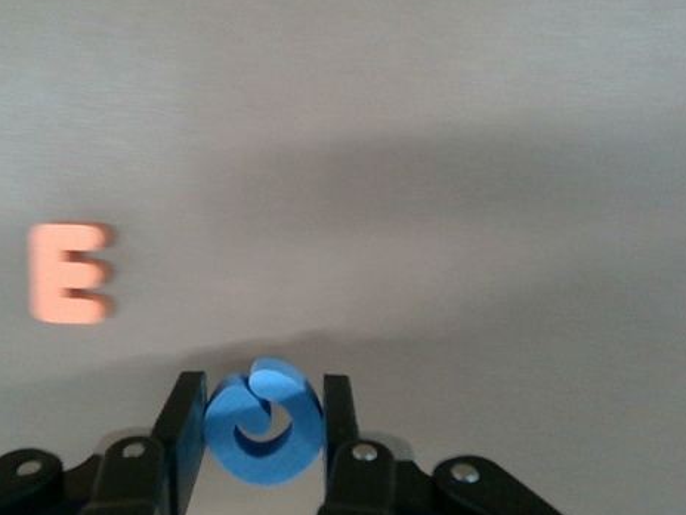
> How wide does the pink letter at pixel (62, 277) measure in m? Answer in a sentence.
The real width of the pink letter at pixel (62, 277) is roughly 0.024 m.
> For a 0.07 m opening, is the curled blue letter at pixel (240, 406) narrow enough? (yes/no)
Yes.
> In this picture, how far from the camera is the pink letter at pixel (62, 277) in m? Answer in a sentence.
In camera coordinates, the pink letter at pixel (62, 277) has a depth of 0.178 m.
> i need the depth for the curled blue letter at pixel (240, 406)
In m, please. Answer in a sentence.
Relative to the camera, the curled blue letter at pixel (240, 406) sits at a depth of 0.150 m.
